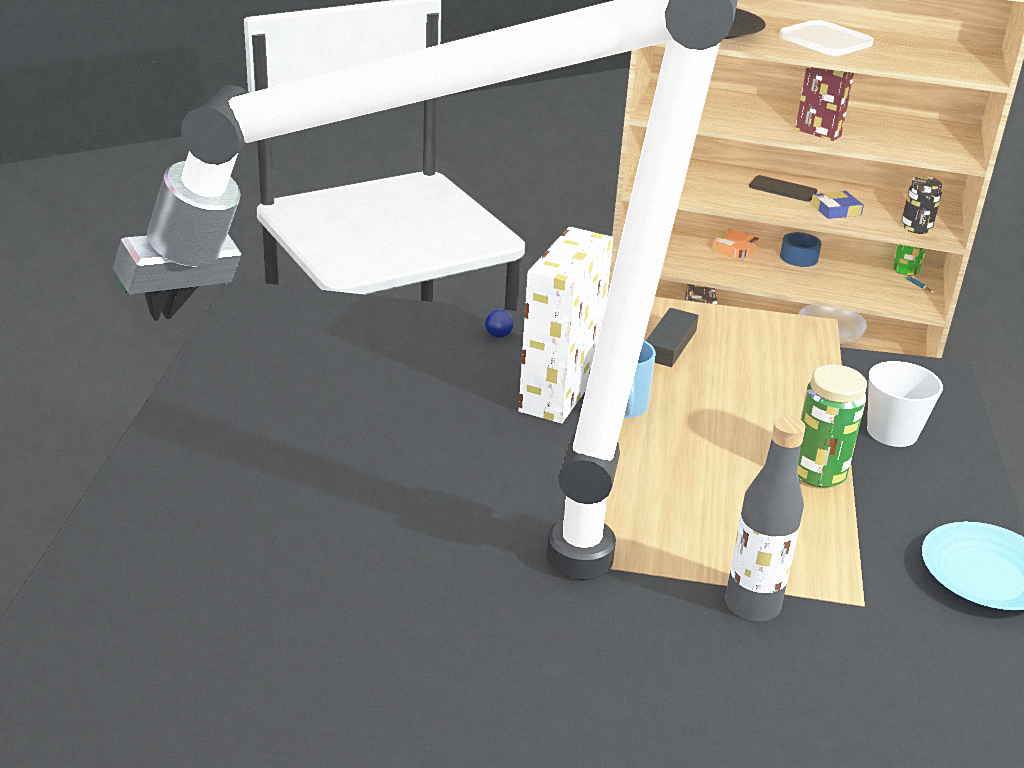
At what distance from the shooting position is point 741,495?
1.54m

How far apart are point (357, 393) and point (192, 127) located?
1.829 ft

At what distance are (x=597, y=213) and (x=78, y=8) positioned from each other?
1633 millimetres

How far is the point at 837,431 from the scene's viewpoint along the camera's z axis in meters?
1.51

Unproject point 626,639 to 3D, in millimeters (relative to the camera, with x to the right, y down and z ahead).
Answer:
(117, 262, 1326)

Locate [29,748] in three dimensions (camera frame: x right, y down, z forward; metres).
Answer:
(-0.436, 0.330, 1.169)

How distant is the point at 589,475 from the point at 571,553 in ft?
0.34

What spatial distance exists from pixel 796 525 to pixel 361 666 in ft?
1.50

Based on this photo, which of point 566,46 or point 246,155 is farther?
point 246,155

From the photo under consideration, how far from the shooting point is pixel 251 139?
1203mm

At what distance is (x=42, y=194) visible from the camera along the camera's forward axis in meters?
3.73

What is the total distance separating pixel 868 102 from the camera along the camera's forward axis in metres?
3.04

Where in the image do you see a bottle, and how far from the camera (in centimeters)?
(768, 528), 129.0 centimeters

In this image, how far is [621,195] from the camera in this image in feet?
9.88

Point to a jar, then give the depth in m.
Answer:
(830,424), 1.503 m

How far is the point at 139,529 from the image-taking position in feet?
4.69

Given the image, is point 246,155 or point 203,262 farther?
point 246,155

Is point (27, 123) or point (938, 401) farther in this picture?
point (27, 123)

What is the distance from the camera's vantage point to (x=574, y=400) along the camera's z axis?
1.67 metres
